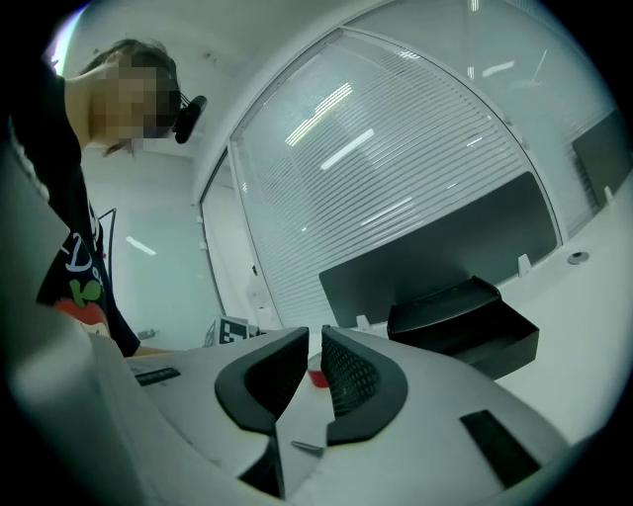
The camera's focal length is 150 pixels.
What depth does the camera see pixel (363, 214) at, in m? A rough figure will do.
0.49 meters

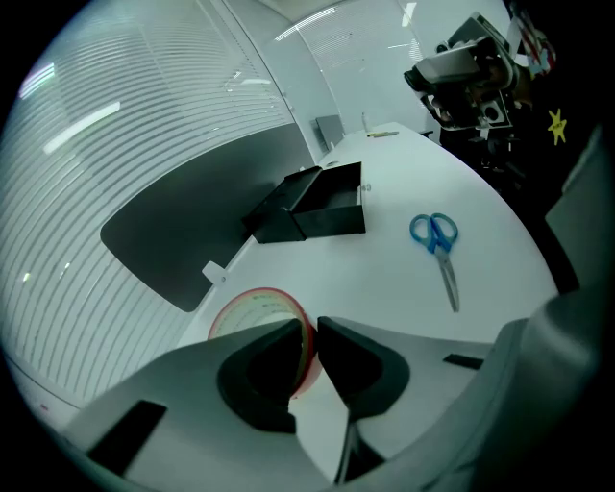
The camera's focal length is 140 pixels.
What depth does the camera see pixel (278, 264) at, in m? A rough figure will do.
0.27 meters

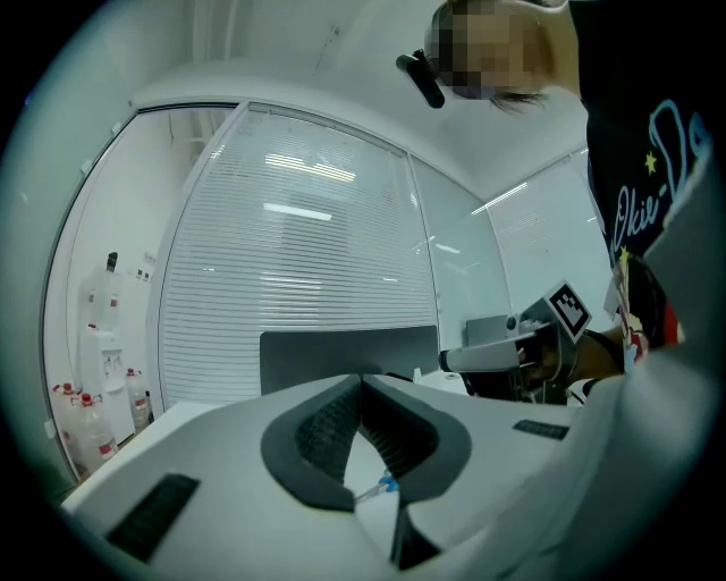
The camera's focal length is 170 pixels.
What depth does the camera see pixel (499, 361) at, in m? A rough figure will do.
0.13 meters

